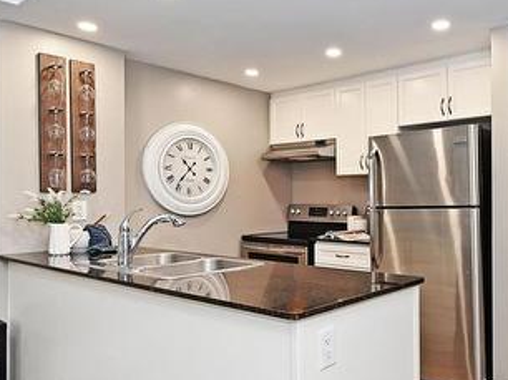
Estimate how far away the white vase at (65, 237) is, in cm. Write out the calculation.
Opposite edges: (47, 240), (88, 240)
Physical span ≈ 22.3 cm
Apparent span = 88 - 47 = 41 px
Focal length ≈ 480 px
Depth = focal length * physical span / apparent span = 480 * 22.3 / 41 = 261.1 cm
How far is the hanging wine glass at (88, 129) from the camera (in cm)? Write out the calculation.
Opposite edges: (87, 111), (87, 146)
Physical span ≈ 20.9 cm
Apparent span = 146 - 111 = 35 px
Depth = focal length * physical span / apparent span = 480 * 20.9 / 35 = 286.6 cm
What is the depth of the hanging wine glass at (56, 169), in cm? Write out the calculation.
Opposite edges: (56, 152), (56, 191)
Physical span ≈ 22.4 cm
Apparent span = 191 - 152 = 39 px
Depth = focal length * physical span / apparent span = 480 * 22.4 / 39 = 275.7 cm
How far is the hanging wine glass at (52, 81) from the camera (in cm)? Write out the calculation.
Opposite edges: (53, 64), (53, 98)
Physical span ≈ 19.8 cm
Apparent span = 98 - 64 = 34 px
Depth = focal length * physical span / apparent span = 480 * 19.8 / 34 = 279.5 cm
